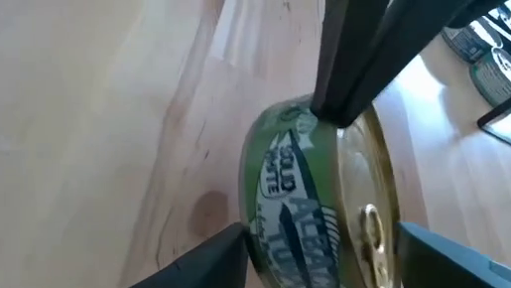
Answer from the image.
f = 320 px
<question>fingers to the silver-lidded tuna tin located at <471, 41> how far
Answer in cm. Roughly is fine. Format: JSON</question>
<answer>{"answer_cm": 43}</answer>
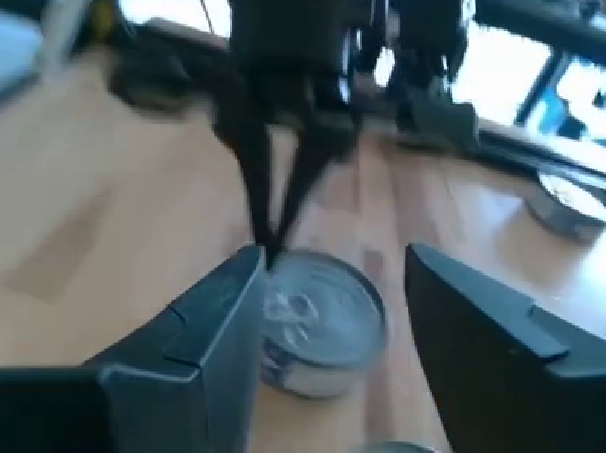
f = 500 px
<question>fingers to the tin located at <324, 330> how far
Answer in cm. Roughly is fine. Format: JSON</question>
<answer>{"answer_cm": 17}</answer>
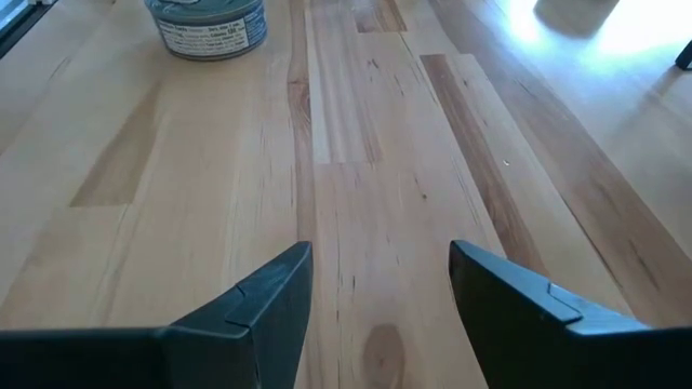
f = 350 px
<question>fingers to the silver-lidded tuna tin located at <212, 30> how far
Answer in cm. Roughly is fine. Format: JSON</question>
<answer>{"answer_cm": 22}</answer>
